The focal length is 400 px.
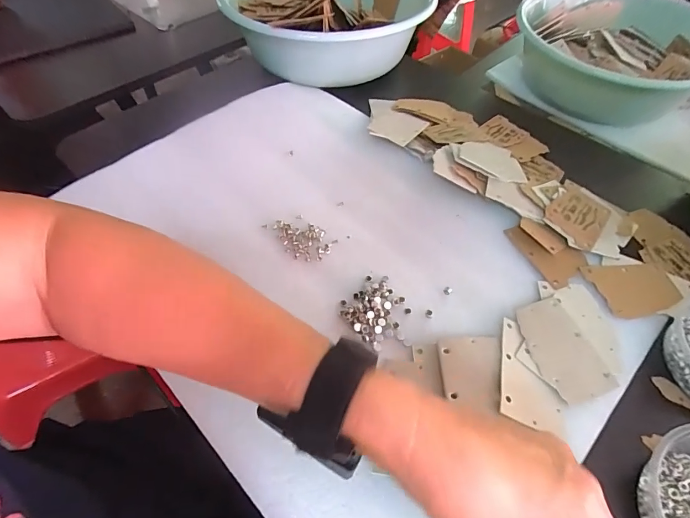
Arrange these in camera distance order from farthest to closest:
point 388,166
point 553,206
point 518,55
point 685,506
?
point 518,55, point 388,166, point 553,206, point 685,506

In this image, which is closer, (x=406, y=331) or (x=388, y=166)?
(x=406, y=331)

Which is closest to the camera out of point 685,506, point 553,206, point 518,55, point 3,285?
point 3,285

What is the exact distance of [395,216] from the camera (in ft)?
1.37

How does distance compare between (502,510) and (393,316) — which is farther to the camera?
(393,316)

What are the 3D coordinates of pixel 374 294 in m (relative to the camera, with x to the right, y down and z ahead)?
(0.027, 0.032, 0.356)

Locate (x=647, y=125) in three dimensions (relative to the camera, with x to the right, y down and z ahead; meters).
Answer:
(0.442, -0.195, 0.578)

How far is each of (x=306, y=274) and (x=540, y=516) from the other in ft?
0.84

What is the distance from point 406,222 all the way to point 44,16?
0.89m

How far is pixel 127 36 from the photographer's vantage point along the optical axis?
69.5cm

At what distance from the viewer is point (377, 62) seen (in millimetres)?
541

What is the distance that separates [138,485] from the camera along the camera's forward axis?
343mm

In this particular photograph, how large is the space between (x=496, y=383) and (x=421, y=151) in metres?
0.28

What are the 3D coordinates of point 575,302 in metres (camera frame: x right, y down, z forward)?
(0.207, 0.039, 0.357)

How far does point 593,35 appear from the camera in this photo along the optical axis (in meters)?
0.63

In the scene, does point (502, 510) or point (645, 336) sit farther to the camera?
point (645, 336)

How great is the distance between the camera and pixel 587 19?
0.70 meters

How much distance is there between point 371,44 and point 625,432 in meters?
0.48

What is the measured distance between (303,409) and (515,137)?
462mm

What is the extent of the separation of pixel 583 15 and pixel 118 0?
0.87 meters

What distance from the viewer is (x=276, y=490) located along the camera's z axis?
10.83 inches

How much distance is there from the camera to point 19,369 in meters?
0.60

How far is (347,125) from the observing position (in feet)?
1.64
